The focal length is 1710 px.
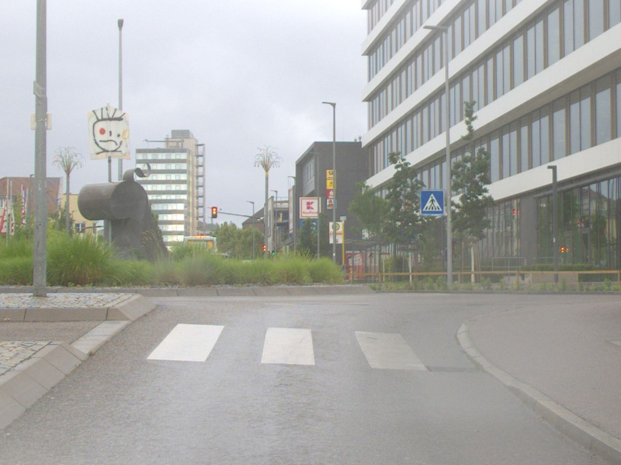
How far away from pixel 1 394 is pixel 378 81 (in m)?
43.5

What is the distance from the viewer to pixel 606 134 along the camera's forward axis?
11.9 m

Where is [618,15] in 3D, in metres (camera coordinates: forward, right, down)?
(11.87, 2.14, -1.50)

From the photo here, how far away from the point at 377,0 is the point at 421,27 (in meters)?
1.58

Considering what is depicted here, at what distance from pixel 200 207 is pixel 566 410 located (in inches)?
148

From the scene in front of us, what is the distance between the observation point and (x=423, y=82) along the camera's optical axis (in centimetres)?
5231

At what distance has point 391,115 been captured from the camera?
173ft

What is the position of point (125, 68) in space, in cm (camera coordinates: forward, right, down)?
(985, -107, -94)

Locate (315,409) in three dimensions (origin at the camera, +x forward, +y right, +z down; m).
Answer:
(12.70, 0.04, 1.30)

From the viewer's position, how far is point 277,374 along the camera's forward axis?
14.5 metres

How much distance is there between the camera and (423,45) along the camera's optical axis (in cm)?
5234

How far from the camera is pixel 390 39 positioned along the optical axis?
52.5m

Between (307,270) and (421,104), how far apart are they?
19.2 meters

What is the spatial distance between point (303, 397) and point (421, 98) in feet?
132

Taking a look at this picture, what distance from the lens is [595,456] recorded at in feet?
34.4

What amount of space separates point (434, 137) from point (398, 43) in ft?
10.2

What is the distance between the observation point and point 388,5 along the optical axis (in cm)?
5234

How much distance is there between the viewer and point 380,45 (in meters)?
52.5
